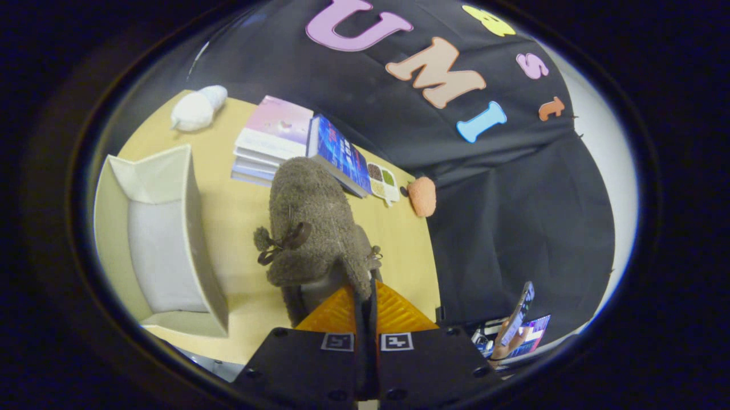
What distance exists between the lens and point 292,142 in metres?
0.371

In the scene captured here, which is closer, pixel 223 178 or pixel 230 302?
pixel 230 302

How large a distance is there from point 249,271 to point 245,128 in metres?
0.333

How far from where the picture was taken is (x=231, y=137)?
0.351 metres

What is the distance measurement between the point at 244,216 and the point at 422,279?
617 mm

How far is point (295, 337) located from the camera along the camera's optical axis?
0.199 ft

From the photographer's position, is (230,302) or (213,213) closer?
(230,302)

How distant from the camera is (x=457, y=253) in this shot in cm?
107.4

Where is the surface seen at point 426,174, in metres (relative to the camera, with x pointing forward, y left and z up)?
(1.077, -0.351, 0.264)

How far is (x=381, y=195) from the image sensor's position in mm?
648

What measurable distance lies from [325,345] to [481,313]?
4.391 feet

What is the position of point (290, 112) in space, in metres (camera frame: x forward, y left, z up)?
(0.412, 0.215, 0.315)

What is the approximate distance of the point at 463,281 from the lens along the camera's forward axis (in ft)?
3.342

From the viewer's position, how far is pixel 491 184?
98.3cm

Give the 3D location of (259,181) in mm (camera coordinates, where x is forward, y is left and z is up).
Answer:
(362, 245, 78)

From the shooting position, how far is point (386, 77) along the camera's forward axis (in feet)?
1.715

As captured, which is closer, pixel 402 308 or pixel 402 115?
pixel 402 308

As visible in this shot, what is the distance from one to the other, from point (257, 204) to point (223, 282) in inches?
7.90

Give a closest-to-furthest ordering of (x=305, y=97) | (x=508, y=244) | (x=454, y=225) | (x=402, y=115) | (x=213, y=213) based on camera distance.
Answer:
(x=213, y=213), (x=305, y=97), (x=402, y=115), (x=508, y=244), (x=454, y=225)

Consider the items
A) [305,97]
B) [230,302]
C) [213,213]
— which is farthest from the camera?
[305,97]

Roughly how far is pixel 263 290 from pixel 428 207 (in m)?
0.646

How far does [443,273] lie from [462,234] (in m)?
0.318

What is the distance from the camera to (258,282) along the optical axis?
280mm
